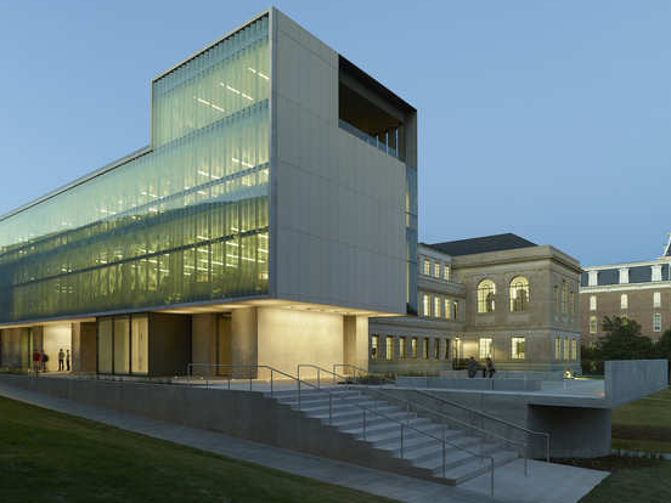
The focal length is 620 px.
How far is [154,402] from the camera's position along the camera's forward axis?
2587 cm

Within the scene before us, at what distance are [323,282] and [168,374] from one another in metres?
11.2

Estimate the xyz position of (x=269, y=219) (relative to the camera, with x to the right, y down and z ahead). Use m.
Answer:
(-3.06, -1.49, 28.61)

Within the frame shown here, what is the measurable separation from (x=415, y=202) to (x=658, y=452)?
766 inches

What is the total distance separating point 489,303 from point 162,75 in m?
42.9

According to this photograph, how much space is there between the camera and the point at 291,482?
47.2ft

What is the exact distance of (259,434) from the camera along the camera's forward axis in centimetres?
2179

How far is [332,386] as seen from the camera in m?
25.5

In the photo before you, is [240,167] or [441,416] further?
[240,167]

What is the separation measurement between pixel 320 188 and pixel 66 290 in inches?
888

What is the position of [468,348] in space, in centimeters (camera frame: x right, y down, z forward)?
(1398, 1015, 6679)

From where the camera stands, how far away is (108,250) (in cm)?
3925

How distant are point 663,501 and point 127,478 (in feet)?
51.7

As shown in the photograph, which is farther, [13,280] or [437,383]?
[13,280]

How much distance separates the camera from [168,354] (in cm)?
3580

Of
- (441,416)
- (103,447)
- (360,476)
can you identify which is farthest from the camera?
(441,416)

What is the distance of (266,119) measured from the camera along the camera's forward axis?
29.2 m

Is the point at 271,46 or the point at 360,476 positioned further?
the point at 271,46

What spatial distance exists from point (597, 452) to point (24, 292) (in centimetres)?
4250

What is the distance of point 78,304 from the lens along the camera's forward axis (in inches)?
1650

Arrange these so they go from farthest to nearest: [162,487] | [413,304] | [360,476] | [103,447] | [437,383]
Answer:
[413,304] → [437,383] → [360,476] → [103,447] → [162,487]

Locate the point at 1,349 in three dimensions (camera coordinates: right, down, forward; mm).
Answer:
(-31416, 9214, 57698)

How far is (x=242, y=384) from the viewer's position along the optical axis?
26.4 metres
